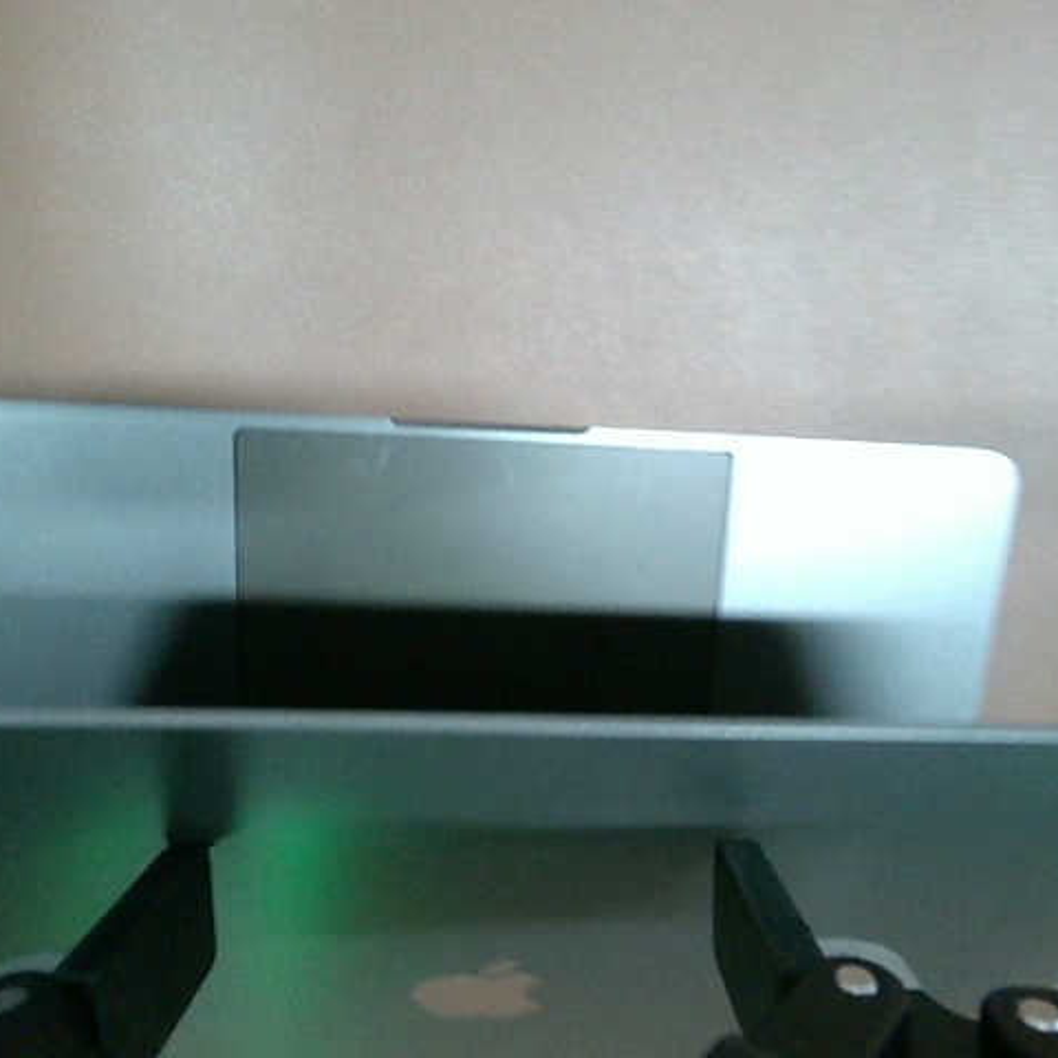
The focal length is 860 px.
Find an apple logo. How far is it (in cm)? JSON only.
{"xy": [477, 990], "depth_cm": 18.1}
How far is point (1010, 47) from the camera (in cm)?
22.7
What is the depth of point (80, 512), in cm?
22.7
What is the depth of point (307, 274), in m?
0.226
